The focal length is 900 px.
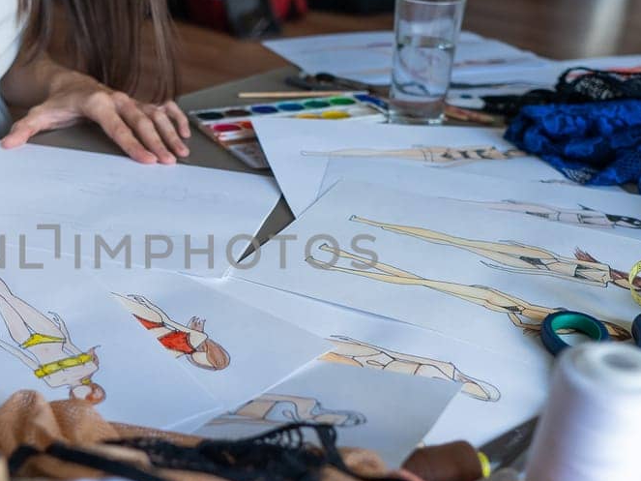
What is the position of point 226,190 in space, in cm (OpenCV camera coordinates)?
(-9, -5, 89)

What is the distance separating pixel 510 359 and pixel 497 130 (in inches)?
20.4

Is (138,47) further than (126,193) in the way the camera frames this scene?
Yes

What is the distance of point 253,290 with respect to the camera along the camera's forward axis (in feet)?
2.34

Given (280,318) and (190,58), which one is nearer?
(280,318)

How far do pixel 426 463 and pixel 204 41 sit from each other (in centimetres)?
334

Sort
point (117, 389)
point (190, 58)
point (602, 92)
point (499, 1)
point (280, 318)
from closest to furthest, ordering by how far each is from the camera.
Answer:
point (117, 389)
point (280, 318)
point (602, 92)
point (190, 58)
point (499, 1)

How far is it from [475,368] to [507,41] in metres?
3.32

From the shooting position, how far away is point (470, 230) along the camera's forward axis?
2.78ft

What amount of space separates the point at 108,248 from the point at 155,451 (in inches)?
13.5

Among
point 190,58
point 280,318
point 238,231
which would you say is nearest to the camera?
point 280,318

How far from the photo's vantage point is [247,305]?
2.26 feet

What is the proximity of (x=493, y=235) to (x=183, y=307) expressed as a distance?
0.31m

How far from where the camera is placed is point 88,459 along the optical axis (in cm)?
39

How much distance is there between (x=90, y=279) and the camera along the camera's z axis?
70 cm

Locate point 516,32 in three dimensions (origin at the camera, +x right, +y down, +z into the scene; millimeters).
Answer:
(802, -872, 3988)

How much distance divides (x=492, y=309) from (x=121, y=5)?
26.0 inches

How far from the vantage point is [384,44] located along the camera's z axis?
4.84ft

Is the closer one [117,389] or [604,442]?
[604,442]

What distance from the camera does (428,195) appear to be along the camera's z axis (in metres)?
0.92

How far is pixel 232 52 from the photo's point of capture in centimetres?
355

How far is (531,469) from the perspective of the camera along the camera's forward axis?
1.55ft

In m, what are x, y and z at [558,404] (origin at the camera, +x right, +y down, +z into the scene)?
(0.10, 0.07, 0.43)
